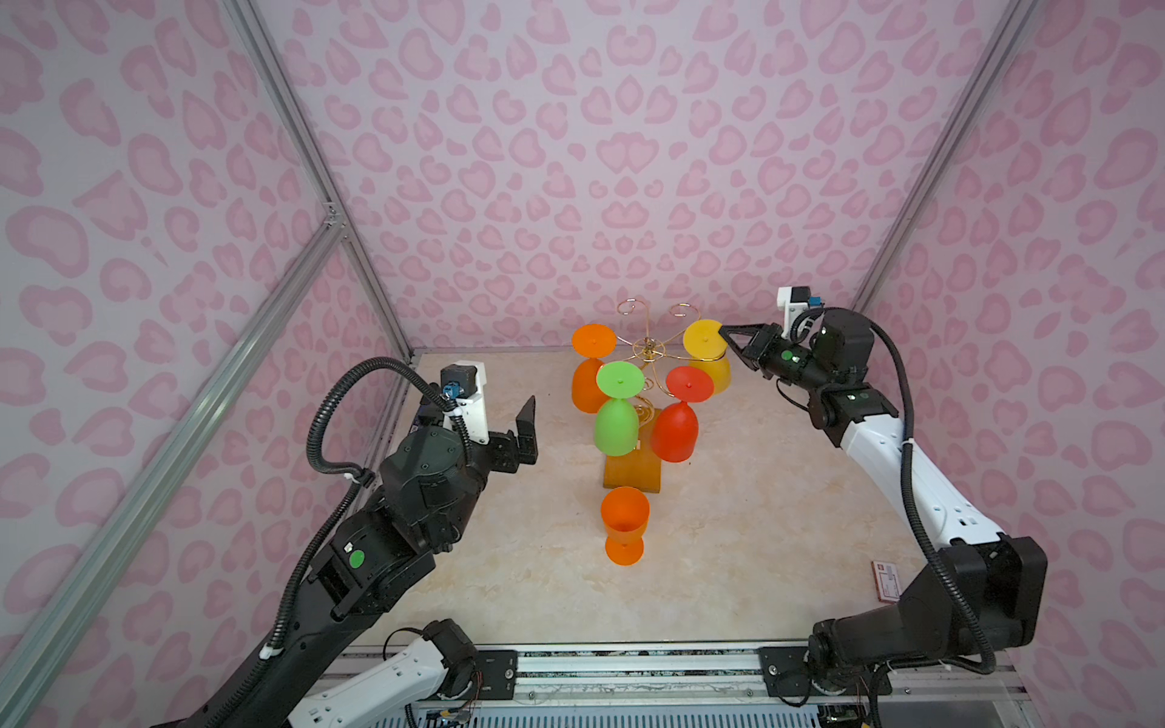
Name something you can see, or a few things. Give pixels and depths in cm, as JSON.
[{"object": "wooden rack base", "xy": [638, 468], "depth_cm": 98.3}]
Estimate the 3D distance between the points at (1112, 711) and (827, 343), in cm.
63.1
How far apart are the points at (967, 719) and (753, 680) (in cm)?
33.4
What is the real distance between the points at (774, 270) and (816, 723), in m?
0.891
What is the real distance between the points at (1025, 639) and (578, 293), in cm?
95.9
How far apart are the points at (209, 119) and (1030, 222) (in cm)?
126.7
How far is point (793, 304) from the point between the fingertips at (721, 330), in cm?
11.8
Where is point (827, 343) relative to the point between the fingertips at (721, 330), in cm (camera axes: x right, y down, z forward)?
9.8, 3.7, -16.0
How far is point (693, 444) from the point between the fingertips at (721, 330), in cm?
20.7
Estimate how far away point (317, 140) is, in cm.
84.6
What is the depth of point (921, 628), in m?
0.459
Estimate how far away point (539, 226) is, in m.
0.997
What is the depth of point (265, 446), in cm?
77.5
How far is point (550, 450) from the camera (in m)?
1.031
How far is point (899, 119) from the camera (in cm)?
83.9
